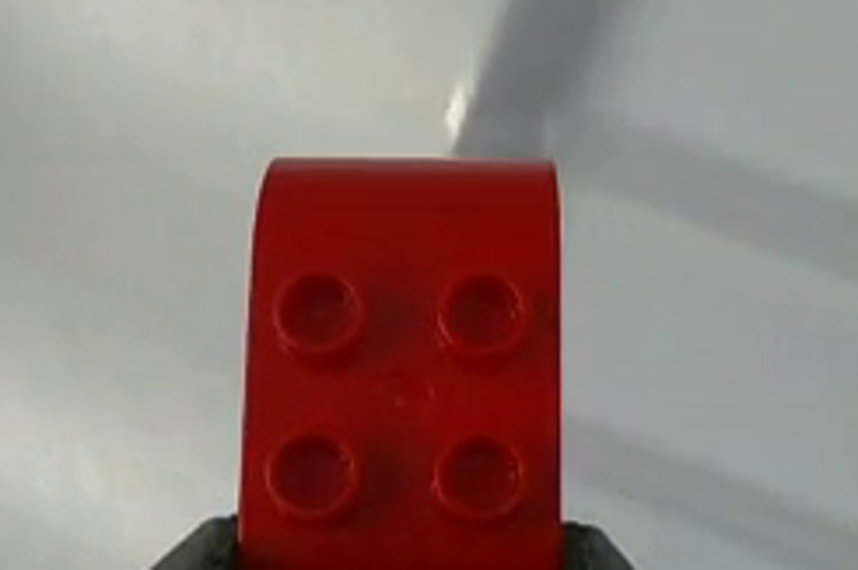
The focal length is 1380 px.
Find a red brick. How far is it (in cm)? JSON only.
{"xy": [407, 428], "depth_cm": 13.6}
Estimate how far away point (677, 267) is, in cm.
38.5
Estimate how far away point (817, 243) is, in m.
0.374
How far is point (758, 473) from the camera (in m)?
0.380
